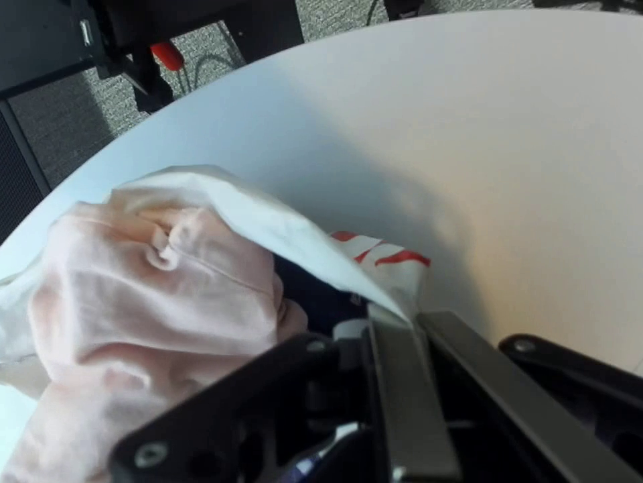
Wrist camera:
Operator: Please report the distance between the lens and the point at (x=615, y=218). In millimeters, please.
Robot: about 350 mm
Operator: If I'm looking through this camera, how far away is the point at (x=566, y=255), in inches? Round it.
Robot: about 14 in
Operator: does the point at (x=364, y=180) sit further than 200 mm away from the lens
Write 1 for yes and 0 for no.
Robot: 1
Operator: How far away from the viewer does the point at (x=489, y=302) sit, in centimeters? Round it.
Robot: about 36 cm
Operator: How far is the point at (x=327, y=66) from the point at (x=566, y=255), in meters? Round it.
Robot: about 0.22 m
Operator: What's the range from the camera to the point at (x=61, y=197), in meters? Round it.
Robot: about 0.37 m
